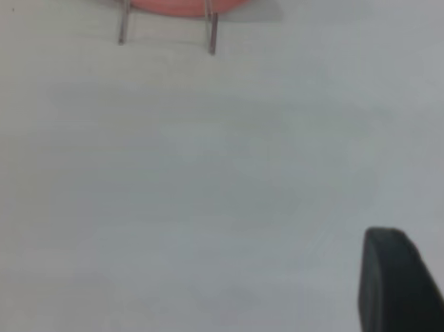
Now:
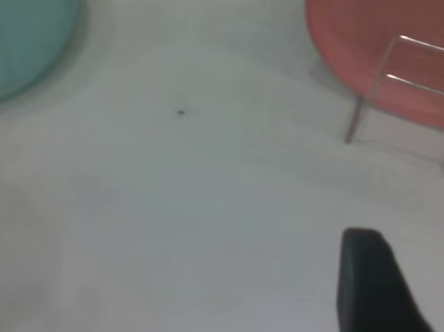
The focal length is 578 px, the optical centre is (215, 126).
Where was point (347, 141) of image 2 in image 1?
[120, 42]
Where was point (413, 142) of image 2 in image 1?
[177, 32]
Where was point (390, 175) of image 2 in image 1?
[163, 62]
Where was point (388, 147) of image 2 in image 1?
[157, 41]
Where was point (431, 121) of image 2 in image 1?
[188, 12]
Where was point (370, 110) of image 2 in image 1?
[136, 14]
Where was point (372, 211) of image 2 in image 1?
[153, 94]
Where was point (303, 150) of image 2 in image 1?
[82, 58]
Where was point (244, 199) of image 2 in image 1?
[33, 110]
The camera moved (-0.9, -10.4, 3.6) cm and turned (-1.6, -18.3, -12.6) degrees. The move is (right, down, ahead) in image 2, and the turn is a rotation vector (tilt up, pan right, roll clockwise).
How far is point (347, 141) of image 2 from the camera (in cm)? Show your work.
Match in image 1: (120, 42)
Lens distortion: small
Without the rotation = (120, 42) rotated by (1.6, 18.3, 12.6) degrees = (327, 27)
Disparity in y = 27 − 141 = -114 px
Pixels from centre = 27 − 126 = -99 px
Depth = (focal length × move down − pixels from centre × move ahead) / disparity = (578 × (-10.4) − (-99) × 3.6) / (-114) = (-6011.2 − (-356.4)) / (-114) = -5654.8 / (-114) = 49.6 cm
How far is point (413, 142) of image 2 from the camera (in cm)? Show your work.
Match in image 1: (177, 32)
Lens distortion: small
Without the rotation = (177, 32) rotated by (1.6, 18.3, 12.6) degrees = (388, 26)
Disparity in y = 26 − 142 = -116 px
Pixels from centre = 26 − 126 = -100 px
Depth = (focal length × move down − pixels from centre × move ahead) / disparity = (578 × (-10.4) − (-100) × 3.6) / (-116) = (-6011.2 − (-360)) / (-116) = -5651.2 / (-116) = 48.7 cm
